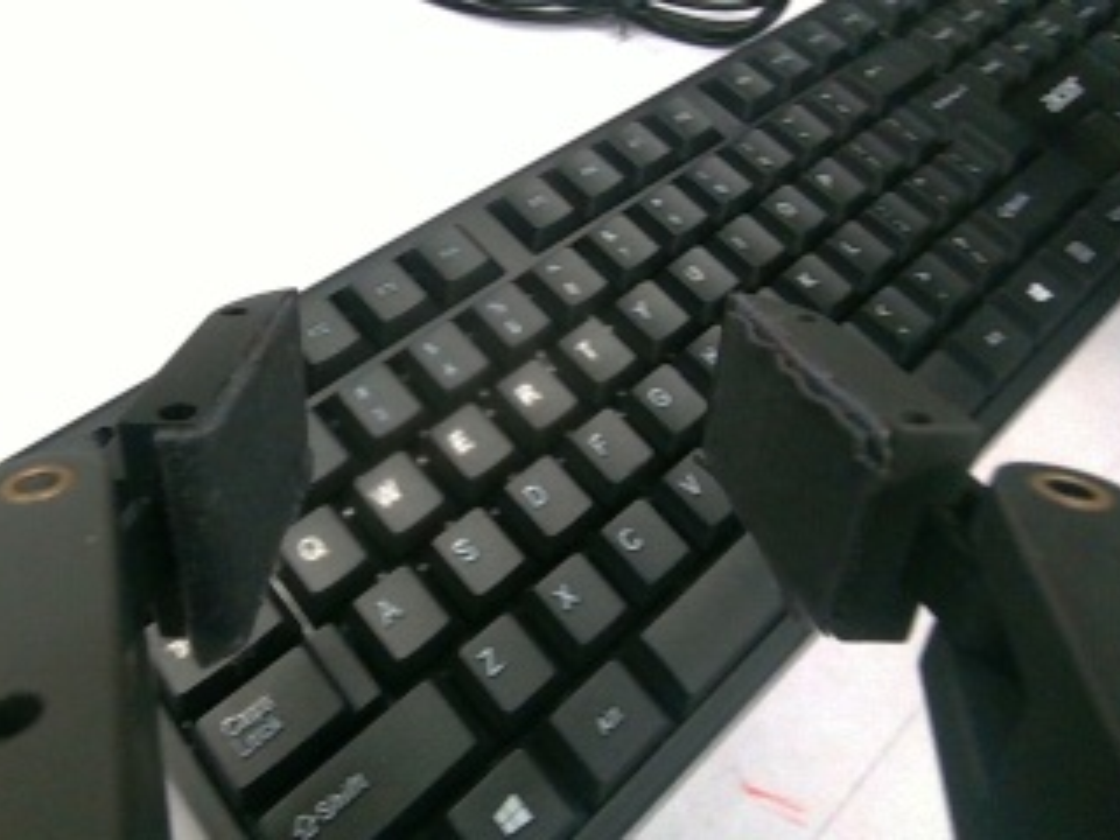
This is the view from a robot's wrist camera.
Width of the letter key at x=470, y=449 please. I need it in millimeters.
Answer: 13
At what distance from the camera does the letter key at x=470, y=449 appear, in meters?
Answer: 0.157
